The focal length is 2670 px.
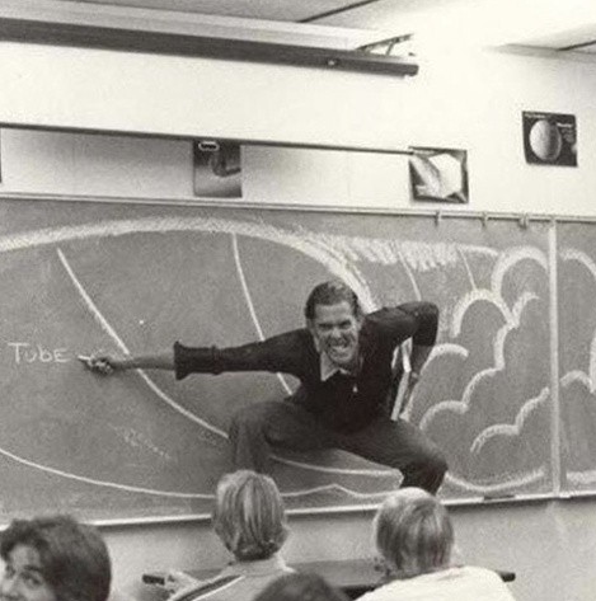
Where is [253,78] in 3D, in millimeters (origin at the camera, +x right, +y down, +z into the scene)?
(-156, -781, 9380)

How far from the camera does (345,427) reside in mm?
9611

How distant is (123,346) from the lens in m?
9.28

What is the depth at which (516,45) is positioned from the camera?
10596 millimetres

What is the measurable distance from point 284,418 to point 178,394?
400 millimetres

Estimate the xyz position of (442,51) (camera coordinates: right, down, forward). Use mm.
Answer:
(565, -972, 10418)

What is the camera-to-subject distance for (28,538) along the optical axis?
4983 mm

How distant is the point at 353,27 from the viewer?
9.95 m

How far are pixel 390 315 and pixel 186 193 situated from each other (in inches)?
33.8

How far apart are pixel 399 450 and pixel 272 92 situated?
53.9 inches

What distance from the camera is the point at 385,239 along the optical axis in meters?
10.2

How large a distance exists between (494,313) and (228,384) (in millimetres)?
1366

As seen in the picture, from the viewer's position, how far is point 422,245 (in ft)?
33.7

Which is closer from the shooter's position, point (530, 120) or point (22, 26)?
point (22, 26)

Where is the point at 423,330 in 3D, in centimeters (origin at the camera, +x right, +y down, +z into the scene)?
(46, 11, 971)

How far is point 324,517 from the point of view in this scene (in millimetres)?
9986

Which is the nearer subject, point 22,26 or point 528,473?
point 22,26

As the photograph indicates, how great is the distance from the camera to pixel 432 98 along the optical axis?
10.3 meters

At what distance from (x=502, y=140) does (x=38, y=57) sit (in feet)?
8.35

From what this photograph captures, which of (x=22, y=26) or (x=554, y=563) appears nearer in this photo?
(x=22, y=26)

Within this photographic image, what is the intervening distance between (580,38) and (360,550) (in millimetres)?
2173
